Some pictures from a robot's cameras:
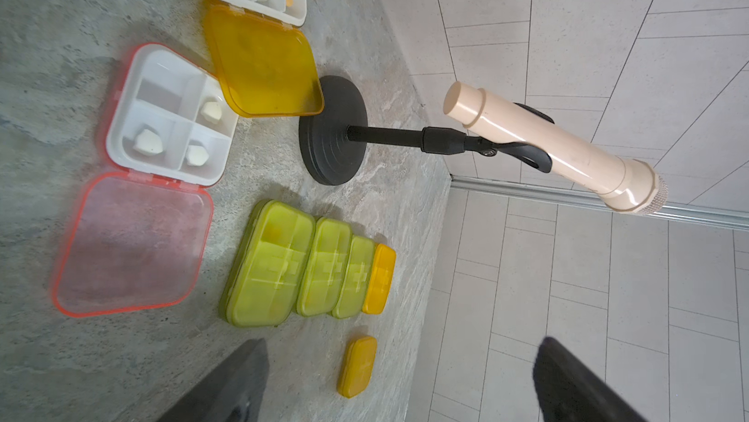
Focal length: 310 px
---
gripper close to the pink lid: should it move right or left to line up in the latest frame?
left
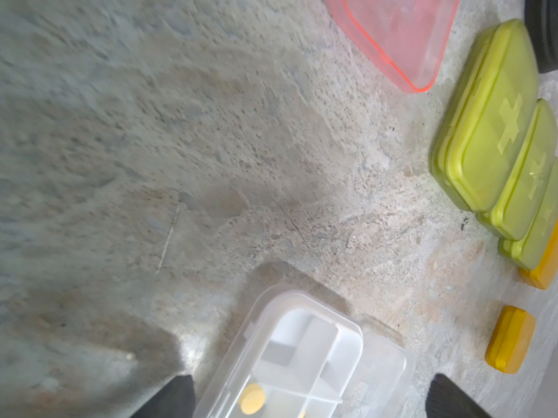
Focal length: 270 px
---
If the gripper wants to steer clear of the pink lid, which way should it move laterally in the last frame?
left
